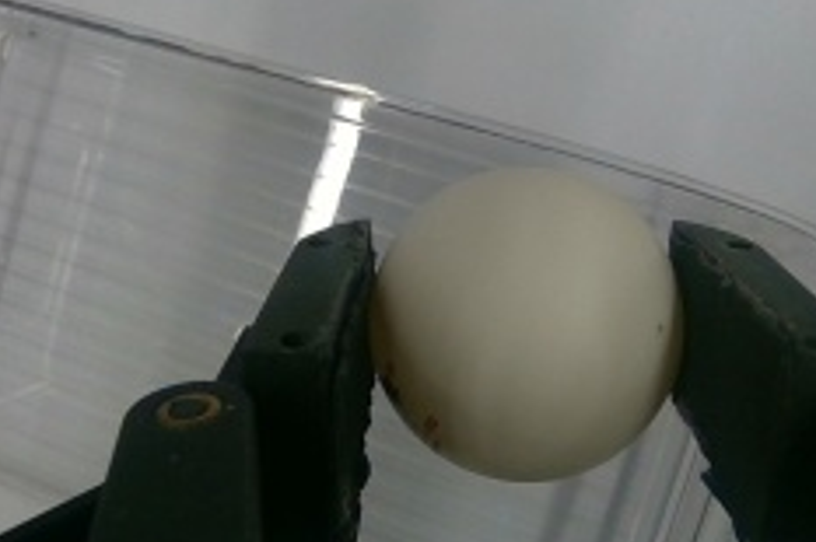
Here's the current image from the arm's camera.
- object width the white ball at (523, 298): 3.5 cm
